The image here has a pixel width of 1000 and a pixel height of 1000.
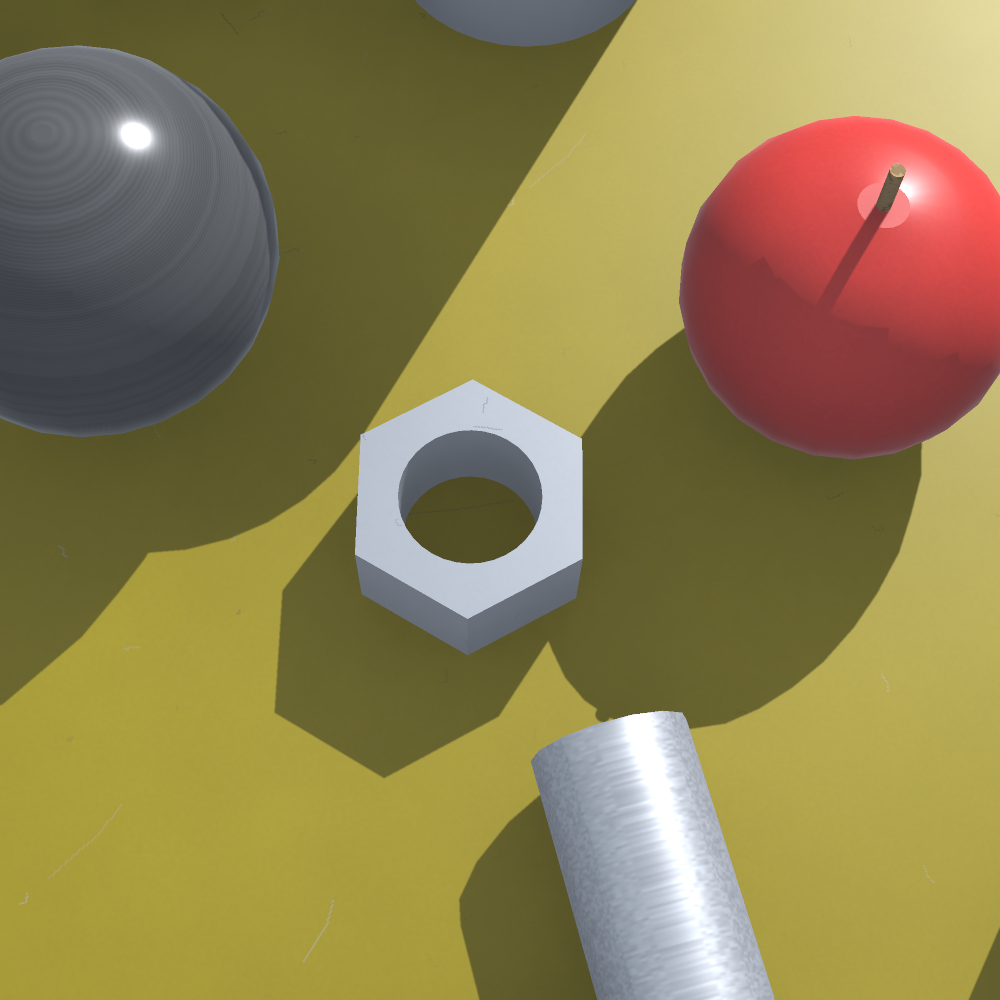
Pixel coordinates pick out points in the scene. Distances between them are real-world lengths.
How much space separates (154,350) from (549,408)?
0.081 metres

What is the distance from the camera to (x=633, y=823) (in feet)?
0.898

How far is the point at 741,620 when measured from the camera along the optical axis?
31.5 cm

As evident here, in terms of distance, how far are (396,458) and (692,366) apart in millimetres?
65

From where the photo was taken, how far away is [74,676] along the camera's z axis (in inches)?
12.16

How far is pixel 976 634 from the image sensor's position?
314 millimetres

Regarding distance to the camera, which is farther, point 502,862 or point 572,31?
point 572,31

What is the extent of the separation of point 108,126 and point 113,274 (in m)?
0.024

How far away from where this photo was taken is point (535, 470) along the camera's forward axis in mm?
304

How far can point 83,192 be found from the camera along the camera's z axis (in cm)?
27.2

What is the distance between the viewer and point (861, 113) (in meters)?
0.357

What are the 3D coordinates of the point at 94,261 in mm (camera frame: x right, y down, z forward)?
(-63, -37, 273)

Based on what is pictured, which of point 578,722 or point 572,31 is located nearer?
point 578,722

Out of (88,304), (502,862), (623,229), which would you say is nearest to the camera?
(88,304)

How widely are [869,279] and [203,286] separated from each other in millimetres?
107

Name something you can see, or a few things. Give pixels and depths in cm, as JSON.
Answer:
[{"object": "nut", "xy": [458, 449], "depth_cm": 31.3}]

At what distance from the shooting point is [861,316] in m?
0.282

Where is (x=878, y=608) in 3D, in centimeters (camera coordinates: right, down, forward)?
(6.8, 2.0, 31.6)
